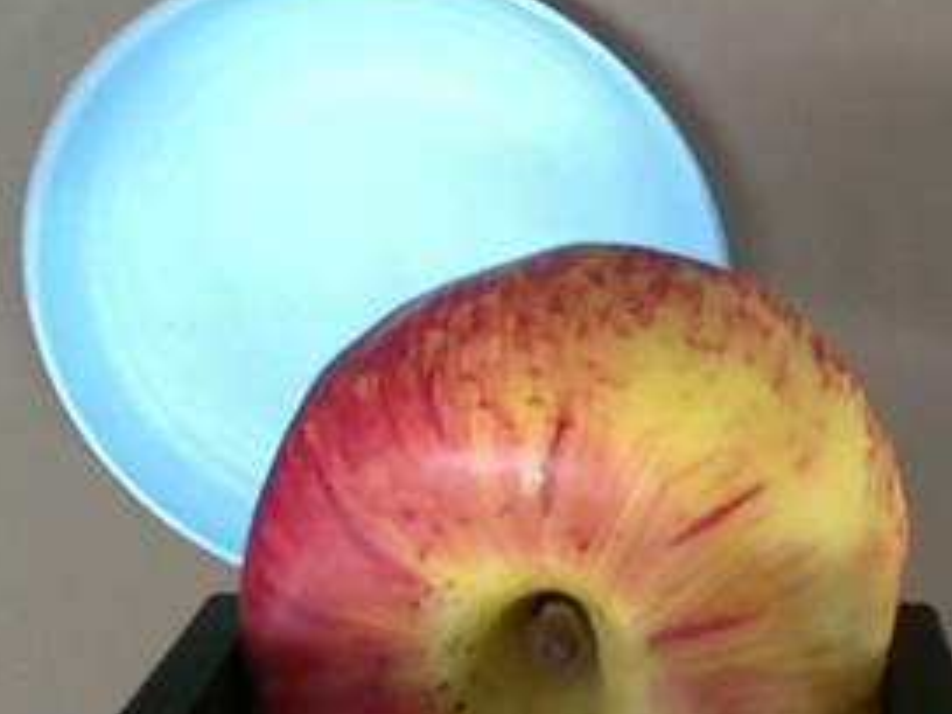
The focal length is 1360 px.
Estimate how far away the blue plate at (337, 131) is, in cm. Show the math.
Actual size ≈ 18.7 cm
Opposite edges: (49, 374), (595, 38)
Size in the image = √((595 - 49)² + (374 - 38)²) = 641 px
Distance = focal length × actual size / size in the image = 1360 × 18.7 / 641 = 39.7 cm
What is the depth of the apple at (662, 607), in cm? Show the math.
Actual size ≈ 6.4 cm
Opposite edges: (255, 533), (885, 648)
Size in the image = √((885 - 255)² + (648 - 533)²) = 640 px
Distance = focal length × actual size / size in the image = 1360 × 6.4 / 640 = 13.6 cm
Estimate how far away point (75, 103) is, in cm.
36.7
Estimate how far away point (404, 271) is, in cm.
40.2
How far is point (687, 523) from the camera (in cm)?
12.5
